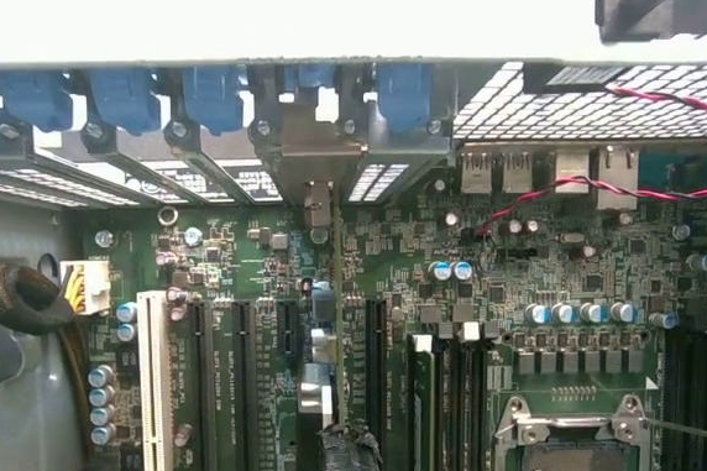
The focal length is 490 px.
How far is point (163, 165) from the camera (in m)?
0.136
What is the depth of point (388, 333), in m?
0.230
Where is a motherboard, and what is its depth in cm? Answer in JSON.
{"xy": [487, 354], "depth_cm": 22.9}
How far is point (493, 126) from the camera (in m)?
0.173
